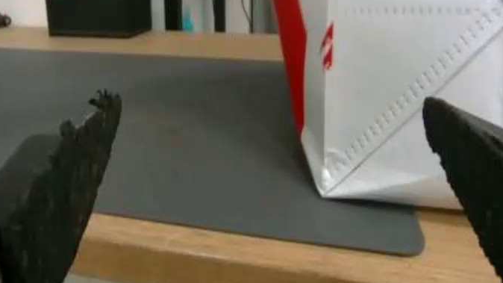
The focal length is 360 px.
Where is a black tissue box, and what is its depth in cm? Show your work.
Position in the image: (89, 7)
Endpoints: (46, 9), (150, 6)
Size in pixels = sqrt((150 - 46)^2 + (9 - 6)^2) = 104 px
Real size ≈ 22.6 cm
Depth = focal length * real size / size in pixels = 360 * 22.6 / 104 = 78.2 cm
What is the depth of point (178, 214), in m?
0.263
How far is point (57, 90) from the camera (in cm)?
47.3
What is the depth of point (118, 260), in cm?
25.3
